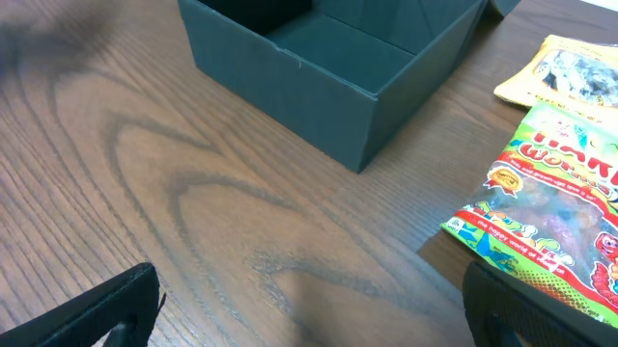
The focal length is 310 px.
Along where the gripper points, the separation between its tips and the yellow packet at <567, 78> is 23 cm.
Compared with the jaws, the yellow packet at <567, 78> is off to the right.
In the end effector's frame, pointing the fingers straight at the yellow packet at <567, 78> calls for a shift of 25 cm right and 3 cm up.
